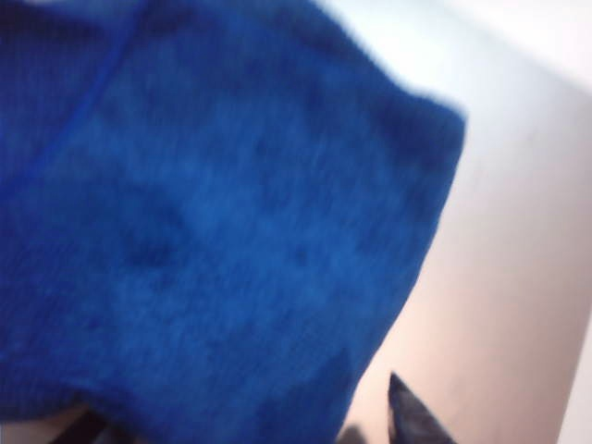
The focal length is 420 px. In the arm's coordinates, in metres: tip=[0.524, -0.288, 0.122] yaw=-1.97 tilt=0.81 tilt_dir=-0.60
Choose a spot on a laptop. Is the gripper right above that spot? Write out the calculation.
Laptop: at (518, 277)
Where the gripper would land: (252, 382)
Offset right in the picture ≈ 0.109 m
Offset up in the picture ≈ 0.040 m
Picture right, in the arm's axes = (cos(yaw), sin(yaw)) = (cos(-1.97), sin(-1.97)) = (-0.389, -0.921)
Picture up, in the arm's axes = (-sin(yaw), cos(yaw)) = (0.921, -0.389)
Move = offset right · picture right + offset up · picture up = 0.109 · (-0.389, -0.921) + 0.040 · (0.921, -0.389) = (-0.006, -0.116) m
New position = tip + move = (0.524, -0.288) + (-0.006, -0.116) = (0.518, -0.404) m
Distance to move = √((-0.006)² + (-0.116)²) = 0.116 m
Lined up (within 0.02 m)? 0.116 ≥ 0.02, so no
